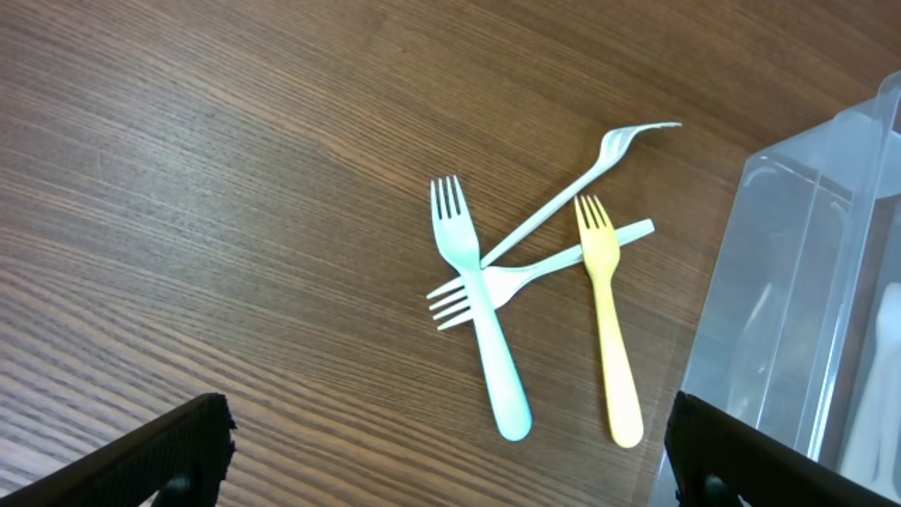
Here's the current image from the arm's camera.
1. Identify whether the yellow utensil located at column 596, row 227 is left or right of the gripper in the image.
right
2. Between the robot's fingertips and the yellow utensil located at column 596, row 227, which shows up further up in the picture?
the yellow utensil located at column 596, row 227
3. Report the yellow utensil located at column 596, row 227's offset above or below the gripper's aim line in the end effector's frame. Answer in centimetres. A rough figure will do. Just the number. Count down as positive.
4
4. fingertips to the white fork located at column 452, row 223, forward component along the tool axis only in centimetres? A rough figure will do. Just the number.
18
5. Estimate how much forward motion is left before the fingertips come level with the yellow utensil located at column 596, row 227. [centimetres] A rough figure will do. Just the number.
20
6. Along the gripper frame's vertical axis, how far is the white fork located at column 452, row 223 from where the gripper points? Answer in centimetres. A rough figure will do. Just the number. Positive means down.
3
